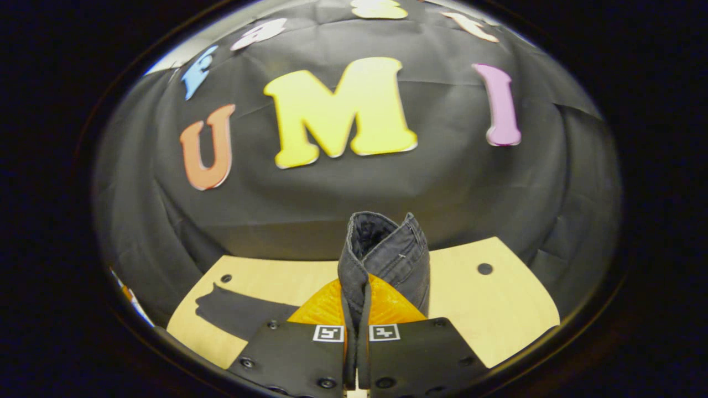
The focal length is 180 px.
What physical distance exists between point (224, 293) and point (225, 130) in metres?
0.571

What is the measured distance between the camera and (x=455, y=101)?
0.326 m

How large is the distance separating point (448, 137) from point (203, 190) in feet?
2.569

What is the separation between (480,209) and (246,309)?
767 millimetres

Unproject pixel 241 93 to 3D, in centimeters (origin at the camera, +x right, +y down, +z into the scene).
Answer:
(-33.1, -36.8, 33.5)

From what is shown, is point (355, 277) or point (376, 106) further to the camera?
point (376, 106)

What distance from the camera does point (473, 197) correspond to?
0.439 m

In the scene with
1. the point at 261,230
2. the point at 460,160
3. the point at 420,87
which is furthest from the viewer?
the point at 261,230

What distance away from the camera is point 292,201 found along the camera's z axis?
461 millimetres

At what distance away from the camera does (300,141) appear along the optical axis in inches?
15.71

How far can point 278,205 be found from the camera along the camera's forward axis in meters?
0.467

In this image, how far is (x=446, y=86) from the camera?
0.313m

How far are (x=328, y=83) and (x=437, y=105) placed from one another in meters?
0.276

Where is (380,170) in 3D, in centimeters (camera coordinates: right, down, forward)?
(6.1, -9.1, 41.5)

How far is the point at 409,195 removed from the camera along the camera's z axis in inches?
17.14

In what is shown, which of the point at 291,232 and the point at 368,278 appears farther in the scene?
the point at 291,232

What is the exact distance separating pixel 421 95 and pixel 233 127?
0.519 m

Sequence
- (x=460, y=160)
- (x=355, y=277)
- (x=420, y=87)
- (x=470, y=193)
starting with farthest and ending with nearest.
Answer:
(x=470, y=193)
(x=460, y=160)
(x=420, y=87)
(x=355, y=277)

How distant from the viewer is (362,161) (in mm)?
411

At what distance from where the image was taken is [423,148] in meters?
0.387

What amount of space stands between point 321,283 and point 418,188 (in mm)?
402

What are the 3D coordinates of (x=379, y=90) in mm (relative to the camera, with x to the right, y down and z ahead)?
(58, -305, 338)

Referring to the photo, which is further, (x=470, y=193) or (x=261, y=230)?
(x=261, y=230)
